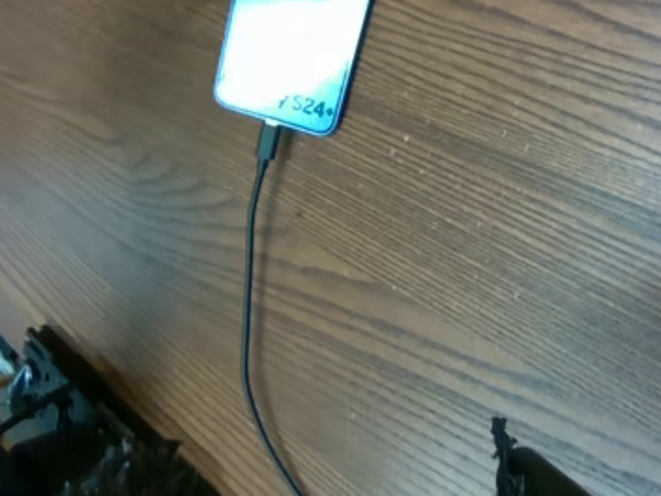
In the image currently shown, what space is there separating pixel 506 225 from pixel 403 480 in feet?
0.51

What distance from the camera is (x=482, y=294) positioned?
11.86 inches

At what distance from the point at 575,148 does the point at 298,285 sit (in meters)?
0.18

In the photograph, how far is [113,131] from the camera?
482 mm

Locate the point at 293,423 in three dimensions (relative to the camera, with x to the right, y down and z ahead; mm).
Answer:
(-24, 112, 387)

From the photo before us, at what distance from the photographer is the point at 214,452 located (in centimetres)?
43.6

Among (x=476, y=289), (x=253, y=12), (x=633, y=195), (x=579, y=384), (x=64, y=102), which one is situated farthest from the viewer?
(x=64, y=102)

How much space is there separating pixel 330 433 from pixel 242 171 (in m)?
0.17

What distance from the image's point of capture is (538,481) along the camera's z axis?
7.8 centimetres

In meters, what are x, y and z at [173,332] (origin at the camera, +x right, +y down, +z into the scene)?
(-0.117, 0.063, 0.454)

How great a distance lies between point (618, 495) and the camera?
0.879 feet

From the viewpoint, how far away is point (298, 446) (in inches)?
15.15

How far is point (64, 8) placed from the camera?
20.12 inches

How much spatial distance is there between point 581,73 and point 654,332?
0.381ft

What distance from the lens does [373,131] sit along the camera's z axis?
13.12 inches

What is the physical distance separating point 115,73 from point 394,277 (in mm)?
289

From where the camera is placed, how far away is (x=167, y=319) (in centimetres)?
45.6

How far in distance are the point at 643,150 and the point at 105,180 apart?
1.293 ft

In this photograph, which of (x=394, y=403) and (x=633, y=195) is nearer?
(x=633, y=195)

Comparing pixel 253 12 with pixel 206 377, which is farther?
pixel 206 377

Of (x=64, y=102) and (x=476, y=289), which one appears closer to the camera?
(x=476, y=289)

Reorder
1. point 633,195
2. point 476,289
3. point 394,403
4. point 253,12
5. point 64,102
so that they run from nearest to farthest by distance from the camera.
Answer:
point 633,195 → point 476,289 → point 394,403 → point 253,12 → point 64,102

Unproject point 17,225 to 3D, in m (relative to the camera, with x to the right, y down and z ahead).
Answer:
(-0.302, -0.021, 0.589)
